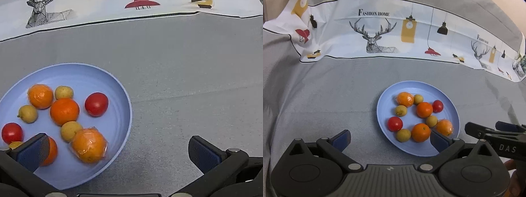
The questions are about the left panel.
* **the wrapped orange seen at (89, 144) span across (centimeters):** 3.8
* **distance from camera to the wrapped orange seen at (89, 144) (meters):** 0.224
